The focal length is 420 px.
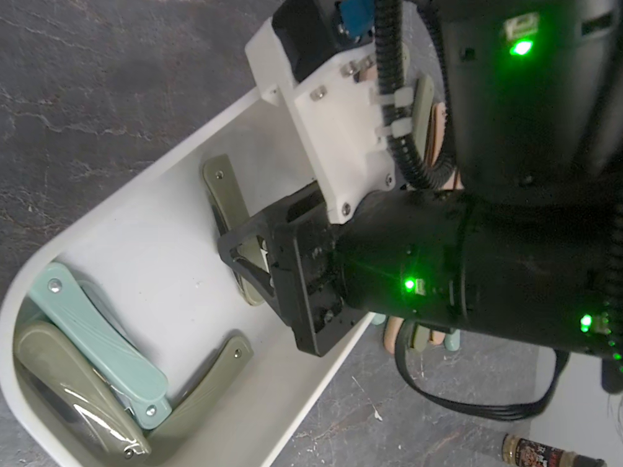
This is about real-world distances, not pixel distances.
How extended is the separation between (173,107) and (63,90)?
6.8cm

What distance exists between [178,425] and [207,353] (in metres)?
0.049

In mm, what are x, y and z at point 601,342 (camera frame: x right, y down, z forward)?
(87, 32, 144)

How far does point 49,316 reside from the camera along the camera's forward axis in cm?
18.4

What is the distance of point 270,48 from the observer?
19.3 centimetres

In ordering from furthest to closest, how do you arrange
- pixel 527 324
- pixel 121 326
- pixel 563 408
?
pixel 563 408
pixel 121 326
pixel 527 324

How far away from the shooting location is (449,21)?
0.133 meters

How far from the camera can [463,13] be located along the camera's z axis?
129 millimetres

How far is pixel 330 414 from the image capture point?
0.362 meters

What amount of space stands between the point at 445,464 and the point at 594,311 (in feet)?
1.432

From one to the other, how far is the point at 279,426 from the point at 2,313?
166 millimetres

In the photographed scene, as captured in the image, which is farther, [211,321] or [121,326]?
[211,321]

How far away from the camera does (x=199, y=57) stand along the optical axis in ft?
0.918

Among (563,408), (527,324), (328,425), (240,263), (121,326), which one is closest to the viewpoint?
(527,324)

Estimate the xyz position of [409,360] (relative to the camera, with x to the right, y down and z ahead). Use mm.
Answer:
(98, 127, 452)

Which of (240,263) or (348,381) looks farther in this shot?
(348,381)

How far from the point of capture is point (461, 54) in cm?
13.4

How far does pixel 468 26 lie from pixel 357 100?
0.073 metres

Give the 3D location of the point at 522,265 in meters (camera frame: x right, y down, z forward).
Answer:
(0.068, 0.011, 0.154)

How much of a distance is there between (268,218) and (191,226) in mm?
86

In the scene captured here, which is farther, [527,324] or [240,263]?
[240,263]

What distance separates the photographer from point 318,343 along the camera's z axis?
0.197 meters

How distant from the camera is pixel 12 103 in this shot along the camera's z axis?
0.195 m
